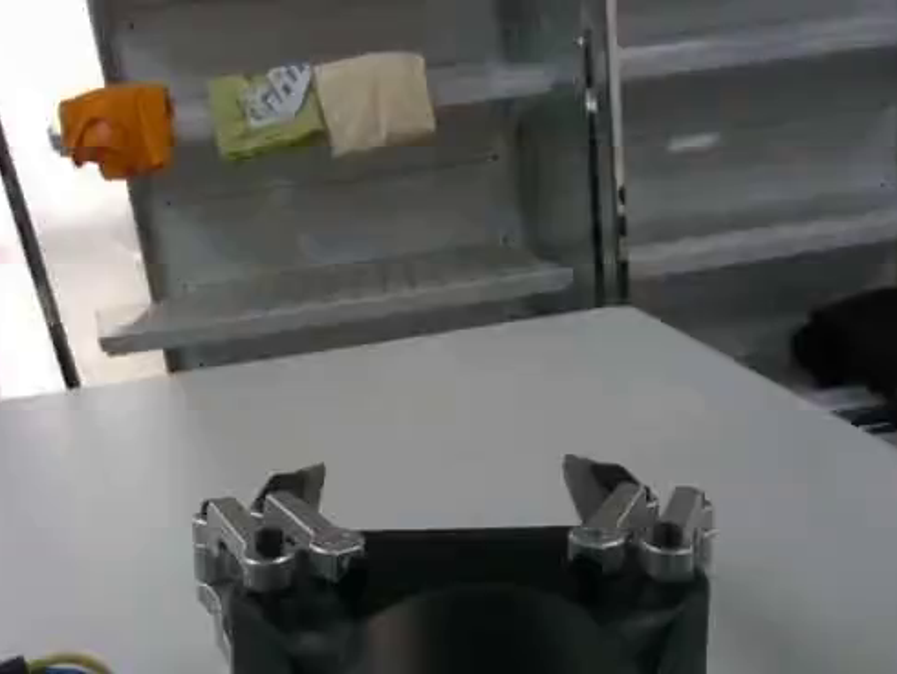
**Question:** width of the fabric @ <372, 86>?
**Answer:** 0.189 metres

